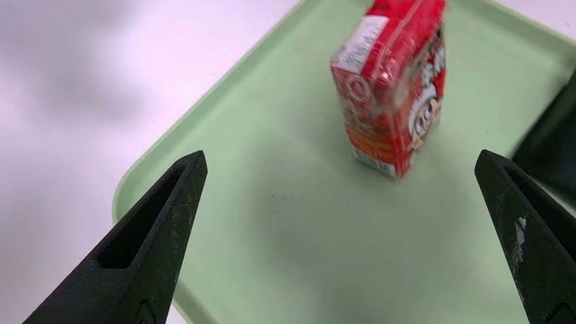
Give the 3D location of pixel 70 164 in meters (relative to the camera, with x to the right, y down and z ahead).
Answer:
(-0.160, 0.002, 0.267)

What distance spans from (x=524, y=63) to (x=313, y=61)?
135 millimetres

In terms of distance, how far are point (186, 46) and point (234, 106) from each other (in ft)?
0.247

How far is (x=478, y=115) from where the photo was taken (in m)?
0.208

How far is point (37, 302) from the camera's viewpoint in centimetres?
23.2

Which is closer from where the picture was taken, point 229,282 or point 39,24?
point 229,282

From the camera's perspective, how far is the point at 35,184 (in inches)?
10.53

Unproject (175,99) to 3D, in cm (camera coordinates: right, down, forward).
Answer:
(-8.3, -4.6, 26.7)

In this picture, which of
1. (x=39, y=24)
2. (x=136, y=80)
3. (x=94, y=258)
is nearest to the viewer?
(x=94, y=258)

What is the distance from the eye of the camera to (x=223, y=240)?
0.709 feet

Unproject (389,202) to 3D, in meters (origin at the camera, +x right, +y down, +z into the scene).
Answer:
(0.059, 0.023, 0.201)

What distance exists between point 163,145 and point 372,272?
6.32 inches

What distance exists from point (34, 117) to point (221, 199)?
184 millimetres

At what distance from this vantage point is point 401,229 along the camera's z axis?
7.65 inches

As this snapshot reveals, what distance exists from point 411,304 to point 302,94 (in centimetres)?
14.8

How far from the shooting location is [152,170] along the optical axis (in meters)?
0.246

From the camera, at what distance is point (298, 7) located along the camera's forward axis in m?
0.260

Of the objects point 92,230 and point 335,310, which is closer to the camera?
point 335,310

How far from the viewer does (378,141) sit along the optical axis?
163mm

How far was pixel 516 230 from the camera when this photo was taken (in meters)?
0.088

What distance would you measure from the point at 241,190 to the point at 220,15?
0.150m

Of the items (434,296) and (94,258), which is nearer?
(94,258)

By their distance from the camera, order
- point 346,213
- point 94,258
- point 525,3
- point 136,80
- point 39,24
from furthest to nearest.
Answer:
point 39,24
point 136,80
point 525,3
point 346,213
point 94,258
